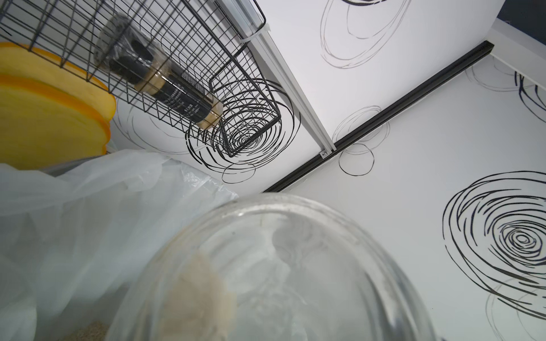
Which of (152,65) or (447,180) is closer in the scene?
(152,65)

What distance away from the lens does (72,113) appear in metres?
0.18

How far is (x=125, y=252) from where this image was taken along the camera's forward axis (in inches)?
7.95

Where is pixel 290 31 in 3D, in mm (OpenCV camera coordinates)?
(36, -239, 343)

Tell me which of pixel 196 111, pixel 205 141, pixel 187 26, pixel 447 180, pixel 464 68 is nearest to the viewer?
pixel 196 111

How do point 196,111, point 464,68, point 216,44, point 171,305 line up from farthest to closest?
point 464,68
point 216,44
point 196,111
point 171,305

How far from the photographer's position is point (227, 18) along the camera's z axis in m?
0.27

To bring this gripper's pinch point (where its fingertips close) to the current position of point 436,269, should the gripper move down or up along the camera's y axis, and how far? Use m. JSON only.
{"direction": "down", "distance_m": 0.196}

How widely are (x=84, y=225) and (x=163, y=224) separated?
0.07 metres

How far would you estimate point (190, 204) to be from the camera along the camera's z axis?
22.0 cm

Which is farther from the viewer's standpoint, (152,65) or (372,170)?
(372,170)

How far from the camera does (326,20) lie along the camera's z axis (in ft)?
1.15

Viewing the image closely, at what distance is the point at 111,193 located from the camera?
0.14m

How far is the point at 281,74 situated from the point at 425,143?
531mm

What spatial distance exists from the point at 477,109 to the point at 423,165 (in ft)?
0.68

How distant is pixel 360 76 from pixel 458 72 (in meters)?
0.37

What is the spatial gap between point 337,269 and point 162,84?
18.8 centimetres

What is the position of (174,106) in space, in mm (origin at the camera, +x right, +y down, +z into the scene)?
(-95, -61, 186)

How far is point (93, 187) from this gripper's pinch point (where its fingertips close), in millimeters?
122

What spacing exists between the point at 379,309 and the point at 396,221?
60.0 centimetres

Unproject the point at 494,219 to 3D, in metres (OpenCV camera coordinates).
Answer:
(0.575, 0.111, 0.487)

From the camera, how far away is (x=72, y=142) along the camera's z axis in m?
0.19

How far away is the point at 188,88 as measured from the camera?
18.3 centimetres

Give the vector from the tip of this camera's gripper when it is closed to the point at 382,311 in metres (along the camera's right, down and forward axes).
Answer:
(0.058, 0.018, 0.004)

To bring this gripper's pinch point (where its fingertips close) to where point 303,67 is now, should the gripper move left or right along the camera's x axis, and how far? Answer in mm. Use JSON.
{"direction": "right", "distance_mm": 71}

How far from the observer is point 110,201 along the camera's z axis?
0.15 m

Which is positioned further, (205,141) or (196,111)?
(205,141)
